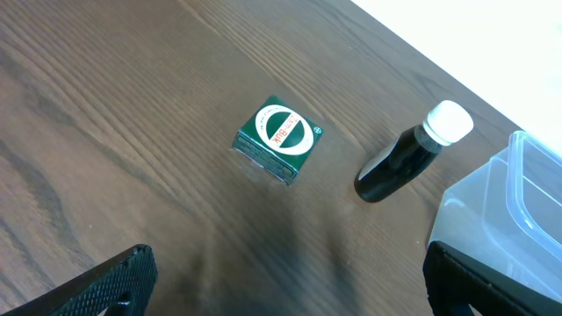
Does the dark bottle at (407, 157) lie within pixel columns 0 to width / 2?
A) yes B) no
B
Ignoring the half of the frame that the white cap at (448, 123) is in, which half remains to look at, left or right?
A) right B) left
B
